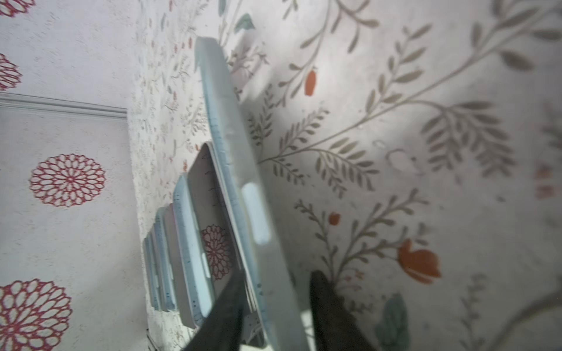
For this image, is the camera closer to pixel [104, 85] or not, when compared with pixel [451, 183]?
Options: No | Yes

No

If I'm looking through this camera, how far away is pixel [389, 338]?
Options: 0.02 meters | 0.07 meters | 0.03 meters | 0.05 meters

0.07 meters

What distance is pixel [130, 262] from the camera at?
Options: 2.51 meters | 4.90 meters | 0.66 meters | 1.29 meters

0.66 meters

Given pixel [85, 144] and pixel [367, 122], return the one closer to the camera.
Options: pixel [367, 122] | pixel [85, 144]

pixel [367, 122]

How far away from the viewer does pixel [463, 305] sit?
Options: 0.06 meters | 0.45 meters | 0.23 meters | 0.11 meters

0.06 meters

